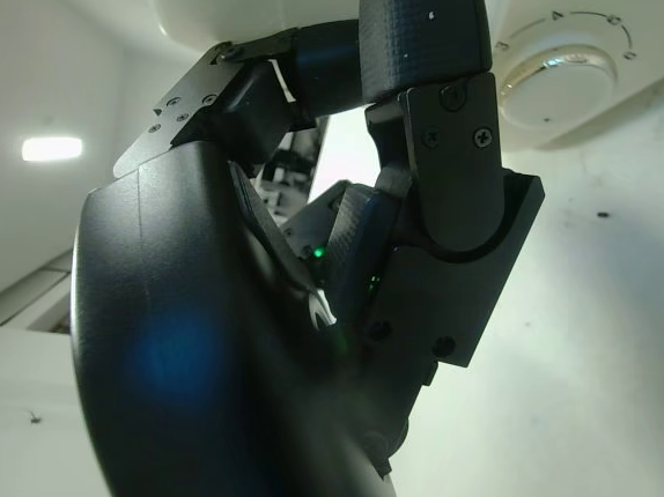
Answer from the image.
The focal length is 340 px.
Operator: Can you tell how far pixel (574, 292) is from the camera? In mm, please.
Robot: roughly 140 mm
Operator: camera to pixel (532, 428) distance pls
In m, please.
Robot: roughly 0.149 m
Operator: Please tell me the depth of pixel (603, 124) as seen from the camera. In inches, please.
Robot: roughly 5.5 in
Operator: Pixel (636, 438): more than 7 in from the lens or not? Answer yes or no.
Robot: no
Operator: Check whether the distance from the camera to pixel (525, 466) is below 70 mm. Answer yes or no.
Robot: no
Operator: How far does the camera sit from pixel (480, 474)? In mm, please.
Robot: roughly 171 mm
